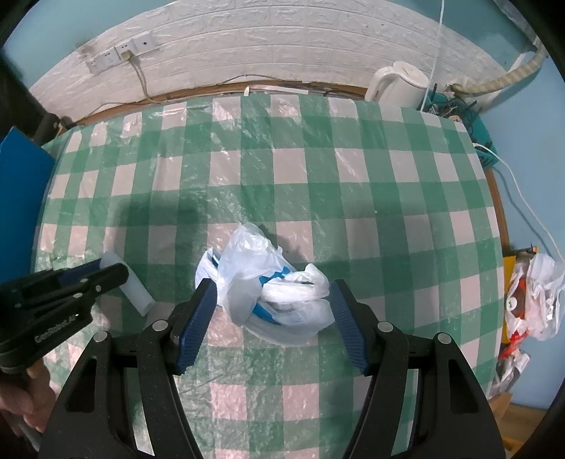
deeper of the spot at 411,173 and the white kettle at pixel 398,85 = the white kettle at pixel 398,85
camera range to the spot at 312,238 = 7.1 inches
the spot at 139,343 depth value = 2.4 inches
